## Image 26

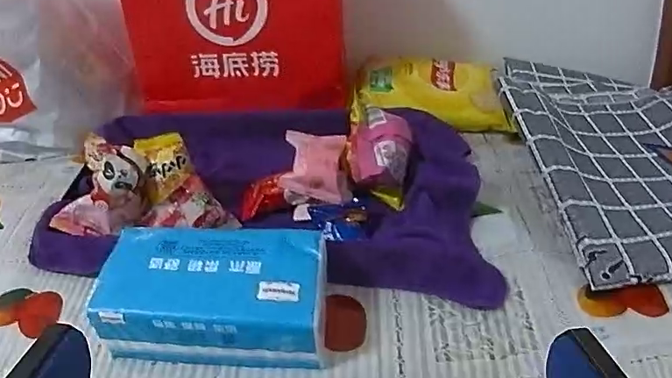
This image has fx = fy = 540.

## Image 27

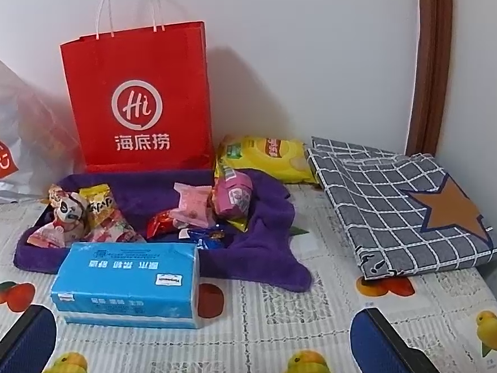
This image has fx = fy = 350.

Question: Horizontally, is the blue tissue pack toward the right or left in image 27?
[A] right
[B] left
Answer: B

